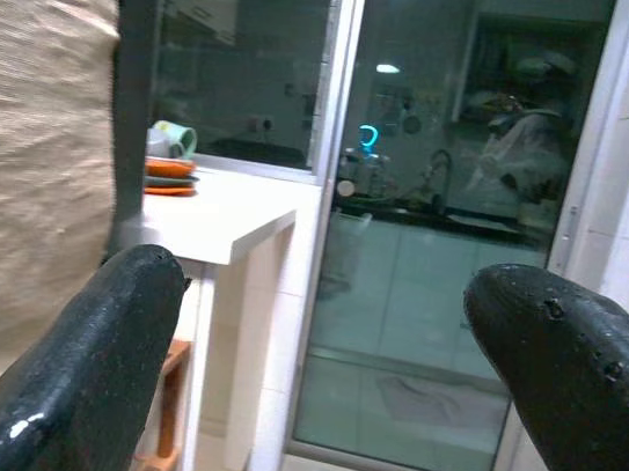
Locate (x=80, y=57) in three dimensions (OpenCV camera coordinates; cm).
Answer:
(-17.7, -13.5, 35.0)

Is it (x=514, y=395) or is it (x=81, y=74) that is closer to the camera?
(x=514, y=395)

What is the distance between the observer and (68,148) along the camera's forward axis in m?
0.35

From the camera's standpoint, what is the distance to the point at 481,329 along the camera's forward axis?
0.10m

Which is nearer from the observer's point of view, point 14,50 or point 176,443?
point 14,50

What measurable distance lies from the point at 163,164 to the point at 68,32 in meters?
0.55

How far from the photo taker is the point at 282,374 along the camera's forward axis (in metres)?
1.11

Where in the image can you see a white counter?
(224, 212)

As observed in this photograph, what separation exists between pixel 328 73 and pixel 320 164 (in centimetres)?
19.9

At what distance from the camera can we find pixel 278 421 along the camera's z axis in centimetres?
112.9

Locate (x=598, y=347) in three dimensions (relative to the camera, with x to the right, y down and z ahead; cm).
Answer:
(4.0, 1.6, 6.9)

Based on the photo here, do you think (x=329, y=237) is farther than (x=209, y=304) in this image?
Yes

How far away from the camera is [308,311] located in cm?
115.1

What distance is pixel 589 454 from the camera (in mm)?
70

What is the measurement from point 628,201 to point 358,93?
582 mm

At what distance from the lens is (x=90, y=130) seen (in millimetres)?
373

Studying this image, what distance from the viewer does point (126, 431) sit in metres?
0.07
